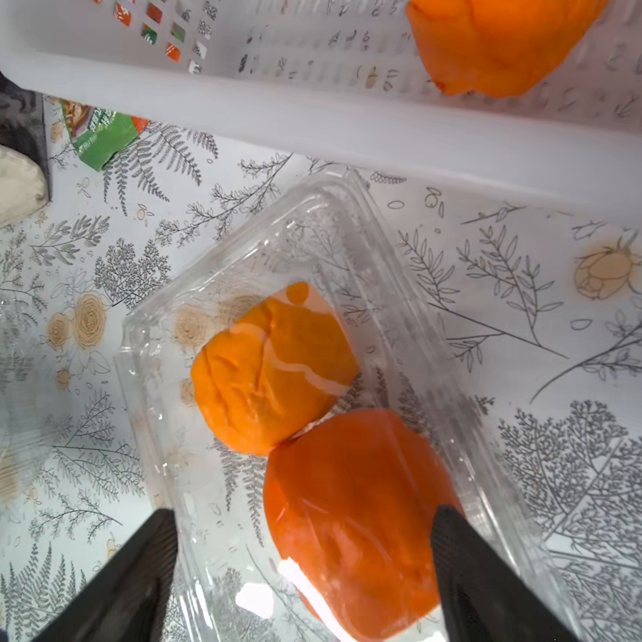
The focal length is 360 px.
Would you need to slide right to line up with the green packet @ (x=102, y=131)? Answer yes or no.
No
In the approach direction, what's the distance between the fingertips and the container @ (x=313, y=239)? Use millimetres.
134 millimetres.
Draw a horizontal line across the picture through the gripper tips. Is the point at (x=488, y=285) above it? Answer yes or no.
Yes.
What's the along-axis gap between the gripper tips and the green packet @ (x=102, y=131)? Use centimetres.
It's 24.0 centimetres.
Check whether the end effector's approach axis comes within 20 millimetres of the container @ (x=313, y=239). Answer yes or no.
No
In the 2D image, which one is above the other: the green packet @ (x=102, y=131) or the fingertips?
The green packet @ (x=102, y=131) appears above the fingertips in the 2D image.
